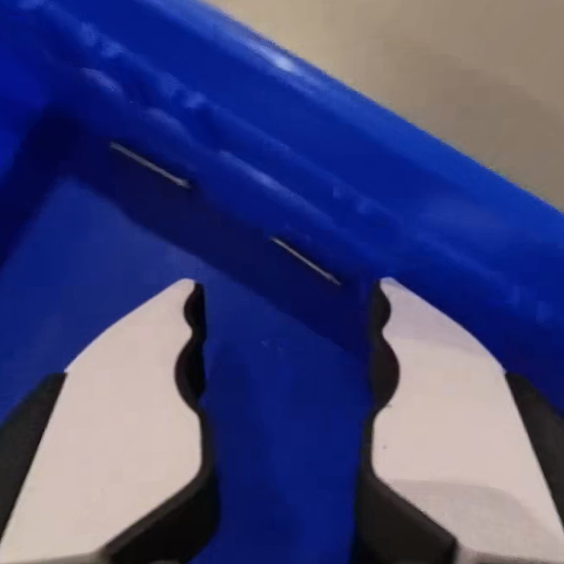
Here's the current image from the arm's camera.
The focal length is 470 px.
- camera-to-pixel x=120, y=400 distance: 3.3 inches
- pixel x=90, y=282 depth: 7.5 inches
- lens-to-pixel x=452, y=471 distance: 2.7 inches
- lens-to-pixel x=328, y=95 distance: 3.3 inches
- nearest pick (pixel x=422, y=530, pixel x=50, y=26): pixel x=422, y=530
